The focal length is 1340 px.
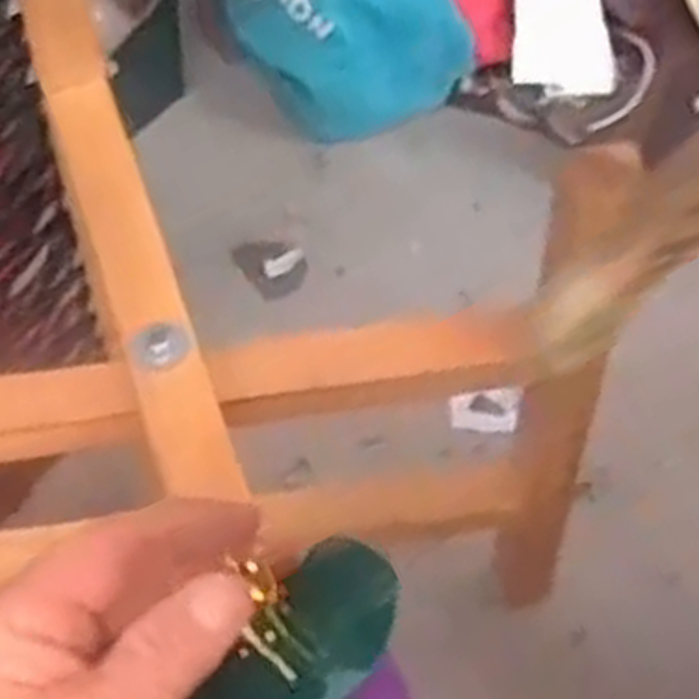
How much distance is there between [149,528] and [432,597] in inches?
17.84

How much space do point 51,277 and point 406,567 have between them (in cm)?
26.5

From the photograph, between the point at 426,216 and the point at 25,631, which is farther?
the point at 426,216

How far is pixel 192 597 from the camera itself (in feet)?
1.122

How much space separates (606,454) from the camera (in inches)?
33.57

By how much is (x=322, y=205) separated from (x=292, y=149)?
0.171 feet

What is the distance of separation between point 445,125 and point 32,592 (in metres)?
0.738

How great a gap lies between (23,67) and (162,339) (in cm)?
16.7

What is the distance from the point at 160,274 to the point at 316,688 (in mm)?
260

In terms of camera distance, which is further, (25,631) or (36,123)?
(36,123)

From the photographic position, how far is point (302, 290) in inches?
35.87

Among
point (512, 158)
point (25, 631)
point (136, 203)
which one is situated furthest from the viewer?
point (512, 158)

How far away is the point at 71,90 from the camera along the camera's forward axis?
62.1 cm

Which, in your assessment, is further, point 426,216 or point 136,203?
point 426,216

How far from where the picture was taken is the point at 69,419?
592 millimetres

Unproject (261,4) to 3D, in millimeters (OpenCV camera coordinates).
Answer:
(-62, -241, 955)

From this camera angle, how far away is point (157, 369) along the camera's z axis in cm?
54.8

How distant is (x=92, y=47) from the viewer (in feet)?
2.027

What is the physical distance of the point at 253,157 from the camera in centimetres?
97.7

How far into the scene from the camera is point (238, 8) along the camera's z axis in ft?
3.204

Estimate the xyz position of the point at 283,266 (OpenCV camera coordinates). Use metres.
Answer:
(-0.045, -0.056, 0.911)

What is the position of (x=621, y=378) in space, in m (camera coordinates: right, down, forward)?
(0.173, 0.019, 0.856)

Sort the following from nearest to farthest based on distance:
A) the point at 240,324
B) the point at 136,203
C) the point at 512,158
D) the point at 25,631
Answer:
the point at 25,631
the point at 136,203
the point at 240,324
the point at 512,158
